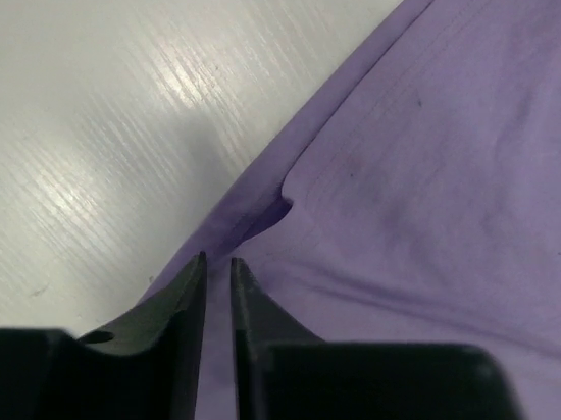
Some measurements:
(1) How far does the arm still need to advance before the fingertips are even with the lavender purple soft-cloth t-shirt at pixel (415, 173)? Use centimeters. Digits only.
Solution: 5.9
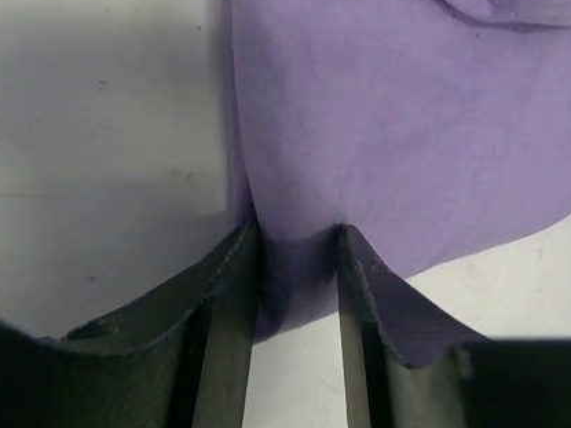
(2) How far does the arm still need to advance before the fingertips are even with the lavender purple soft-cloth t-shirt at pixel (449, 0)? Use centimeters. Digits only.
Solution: 7.4
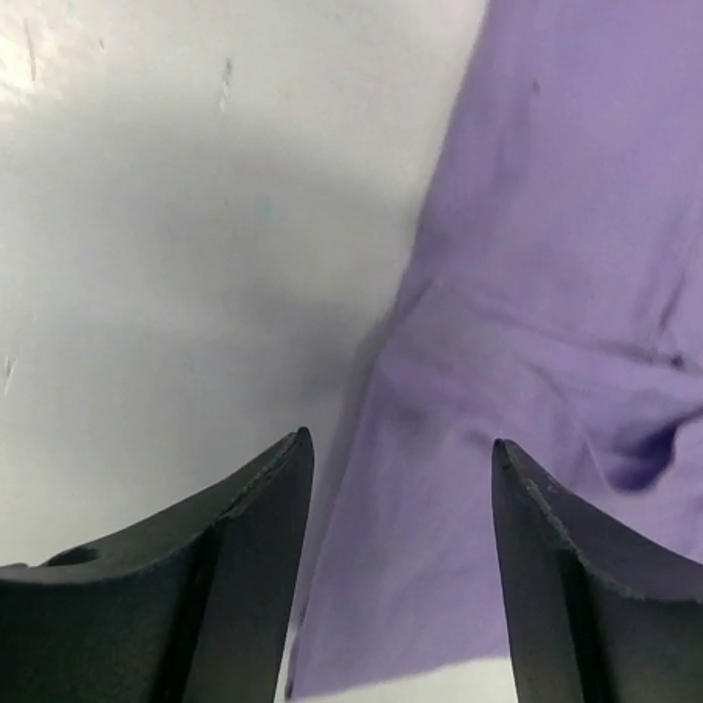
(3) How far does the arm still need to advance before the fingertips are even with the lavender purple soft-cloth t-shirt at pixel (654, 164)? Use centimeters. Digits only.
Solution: 14.0
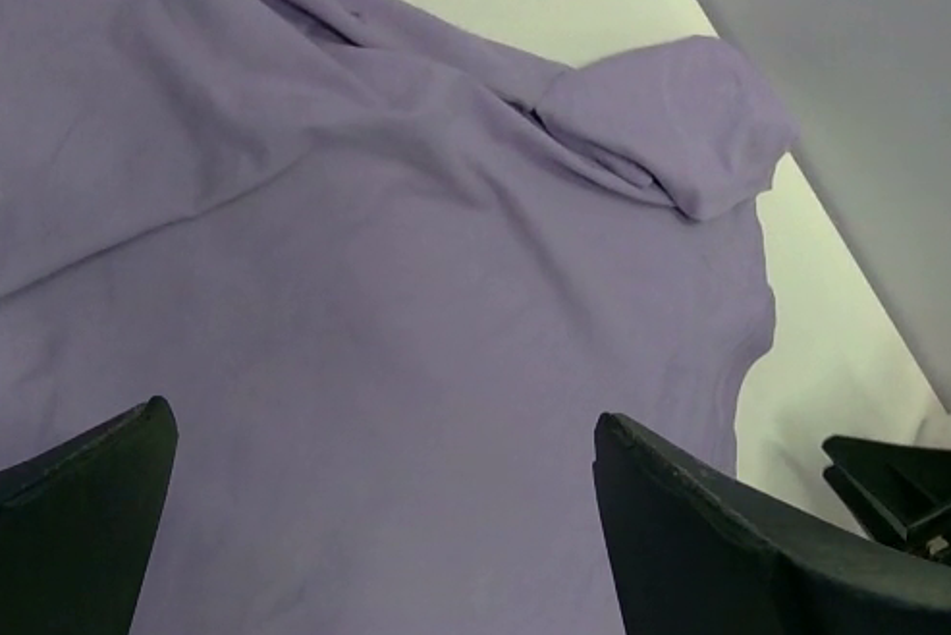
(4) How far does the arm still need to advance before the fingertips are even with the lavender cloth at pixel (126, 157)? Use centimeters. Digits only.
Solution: 16.5
